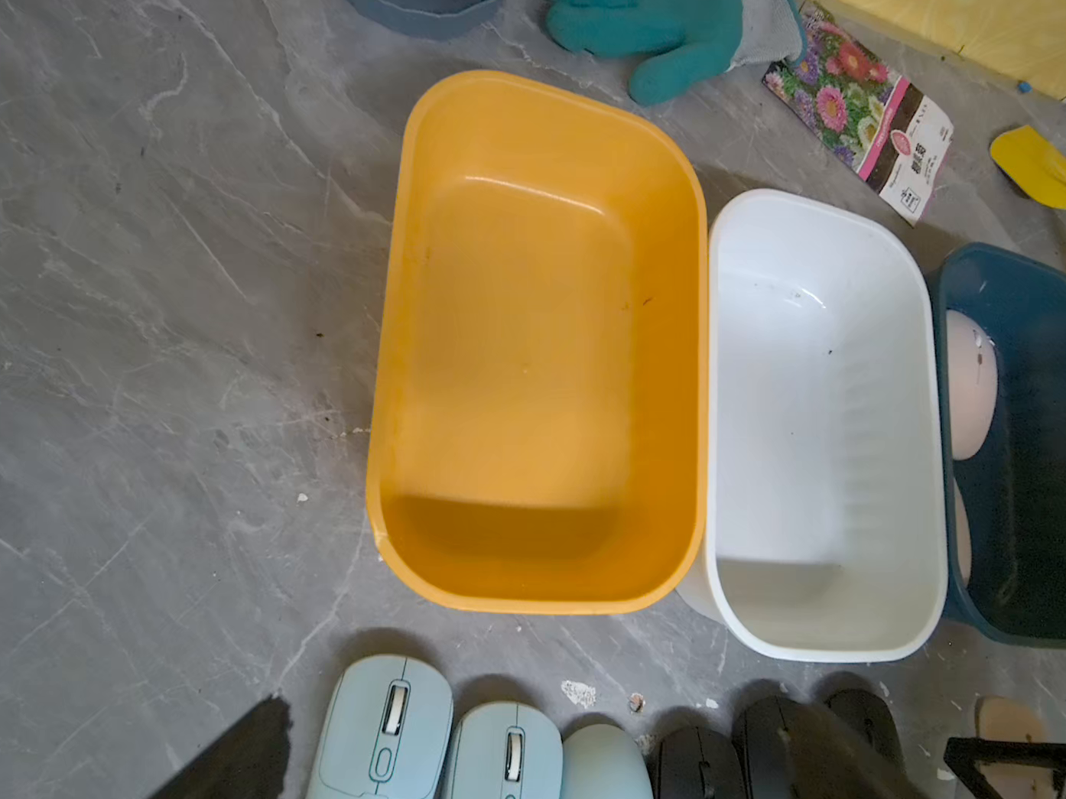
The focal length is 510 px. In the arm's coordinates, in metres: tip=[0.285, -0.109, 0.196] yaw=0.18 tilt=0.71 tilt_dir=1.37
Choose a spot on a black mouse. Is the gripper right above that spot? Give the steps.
Black mouse: at (697, 768)
Where the gripper would land: (423, 607)
Error right in the image ≈ 0.150 m
Error up in the image ≈ -0.084 m
Image right, in the arm's axes = (cos(yaw), sin(yaw)) = (cos(0.18), sin(0.18)) = (0.984, 0.179)
Image up, in the arm's axes = (-sin(yaw), cos(yaw)) = (-0.179, 0.984)
Move = error right · image right + error up · image up = 0.150 · (0.984, 0.179) + (-0.084) · (-0.179, 0.984) = (0.163, -0.056) m
New position = tip + move = (0.285, -0.109) + (0.163, -0.056) = (0.448, -0.165) m
Distance to move = √(0.163² + (-0.056)²) = 0.172 m
Lined up (within 0.02 m)? 0.172 ≥ 0.02, so no
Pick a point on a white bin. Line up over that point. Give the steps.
White bin: at (820, 571)
Where the gripper would land: (423, 607)
Error right in the image ≈ 0.261 m
Error up in the image ≈ 0.012 m
Image right, in the arm's axes = (cos(yaw), sin(yaw)) = (cos(0.18), sin(0.18)) = (0.984, 0.179)
Image up, in the arm's axes = (-sin(yaw), cos(yaw)) = (-0.179, 0.984)
Move = error right · image right + error up · image up = 0.261 · (0.984, 0.179) + 0.012 · (-0.179, 0.984) = (0.255, 0.059) m
New position = tip + move = (0.285, -0.109) + (0.255, 0.059) = (0.540, -0.050) m
Distance to move = √(0.255² + 0.059²) = 0.262 m
Lined up before moving (within 0.02 m)? 0.262 ≥ 0.02, so no
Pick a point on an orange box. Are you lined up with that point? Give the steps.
Orange box: at (539, 392)
Where the gripper would land: (423, 607)
Error right in the image ≈ 0.063 m
Error up in the image ≈ 0.113 m
Image right, in the arm's axes = (cos(yaw), sin(yaw)) = (cos(0.18), sin(0.18)) = (0.984, 0.179)
Image up, in the arm's axes = (-sin(yaw), cos(yaw)) = (-0.179, 0.984)
Move = error right · image right + error up · image up = 0.063 · (0.984, 0.179) + 0.113 · (-0.179, 0.984) = (0.042, 0.122) m
New position = tip + move = (0.285, -0.109) + (0.042, 0.122) = (0.327, 0.013) m
Distance to move = √(0.042² + 0.122²) = 0.129 m
Lined up (within 0.02 m)? 0.129 ≥ 0.02, so no
